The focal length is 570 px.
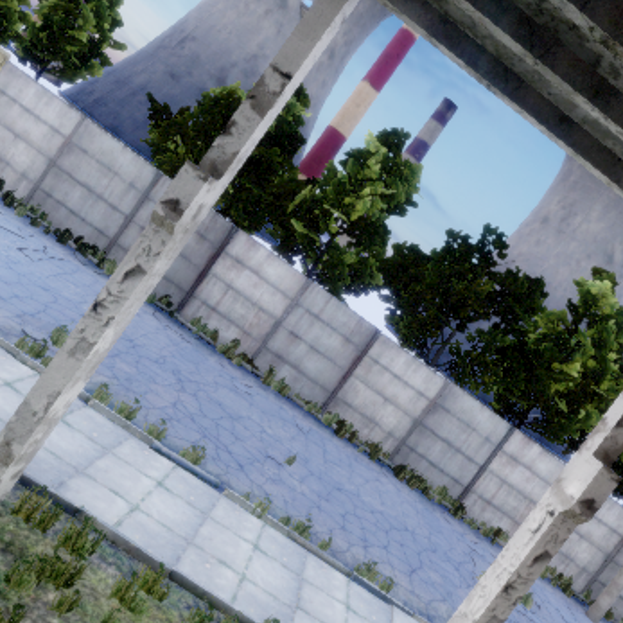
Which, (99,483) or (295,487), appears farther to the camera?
(295,487)

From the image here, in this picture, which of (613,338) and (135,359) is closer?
(135,359)

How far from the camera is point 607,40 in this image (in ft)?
15.3

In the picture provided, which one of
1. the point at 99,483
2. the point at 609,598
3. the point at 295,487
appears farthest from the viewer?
the point at 609,598

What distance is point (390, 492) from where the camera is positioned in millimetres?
17619

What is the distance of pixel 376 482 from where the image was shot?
58.1 feet

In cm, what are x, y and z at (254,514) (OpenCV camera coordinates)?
(-103, 395, 1131)

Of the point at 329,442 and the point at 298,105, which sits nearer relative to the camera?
the point at 329,442

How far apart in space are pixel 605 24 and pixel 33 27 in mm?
36399

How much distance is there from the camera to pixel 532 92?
663cm

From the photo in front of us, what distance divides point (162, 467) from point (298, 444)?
6148 millimetres

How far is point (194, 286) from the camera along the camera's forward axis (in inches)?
814

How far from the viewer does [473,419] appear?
20090 millimetres

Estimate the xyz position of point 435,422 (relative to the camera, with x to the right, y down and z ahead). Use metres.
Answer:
(4.57, 4.07, 20.24)

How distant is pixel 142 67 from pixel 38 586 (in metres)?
88.9

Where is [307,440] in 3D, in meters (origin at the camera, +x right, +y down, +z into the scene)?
(0.01, 3.91, 17.35)

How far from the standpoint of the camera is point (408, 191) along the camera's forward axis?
23.2m

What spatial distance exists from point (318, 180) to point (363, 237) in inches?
118

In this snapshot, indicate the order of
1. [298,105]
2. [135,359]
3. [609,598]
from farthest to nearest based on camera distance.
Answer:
[298,105] → [609,598] → [135,359]

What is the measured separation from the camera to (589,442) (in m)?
7.04

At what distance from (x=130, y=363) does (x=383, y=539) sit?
24.5 feet

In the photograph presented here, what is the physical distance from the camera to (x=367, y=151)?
79.1ft

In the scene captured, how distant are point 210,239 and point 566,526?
16.1 m
